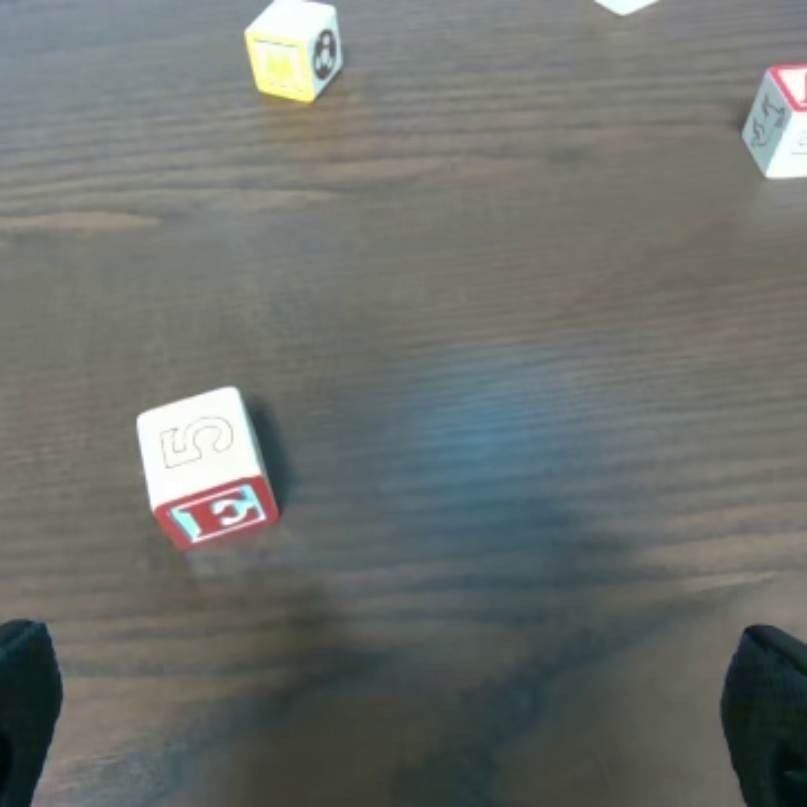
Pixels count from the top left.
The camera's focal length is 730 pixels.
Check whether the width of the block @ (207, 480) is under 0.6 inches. no
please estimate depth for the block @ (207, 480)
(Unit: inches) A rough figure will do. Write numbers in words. seven inches
